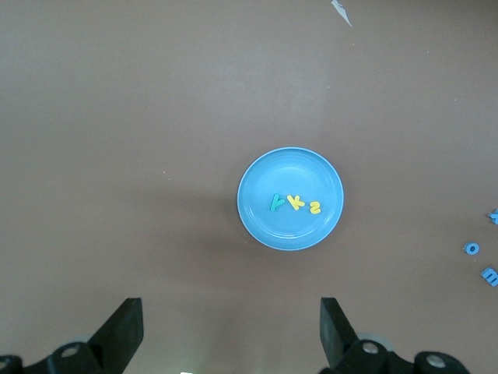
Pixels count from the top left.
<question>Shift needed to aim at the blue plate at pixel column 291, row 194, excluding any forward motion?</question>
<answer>0.086 m right / 0.018 m up</answer>
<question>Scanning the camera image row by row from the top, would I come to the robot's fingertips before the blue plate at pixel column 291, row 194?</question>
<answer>no</answer>
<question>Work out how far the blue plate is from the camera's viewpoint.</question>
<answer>0.582 m</answer>
